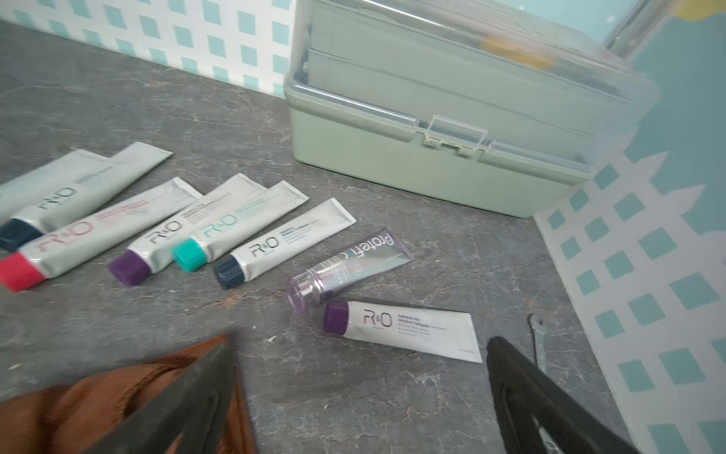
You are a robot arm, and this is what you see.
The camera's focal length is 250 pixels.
How far should you strafe to line up with the silver-purple tube at (376, 254)? Answer in a sentence.
It's 0.8 inches right.
The white tube at (432, 331) — how far ahead of the fingertips along the approach axis? Answer in a sentence.
It's 5.0 inches.
How much approach distance remains between the fingertips and the toothpaste tube at (61, 249)? Tell me briefly.
4.9 inches ahead.
my fingertips and the brown cloth at (59, 420), less than 4.8 inches apart?
no
State the lateral offset of the toothpaste tube at (61, 249) with respect to the gripper tips. Tell me briefly.
Roughly 10.3 inches left.
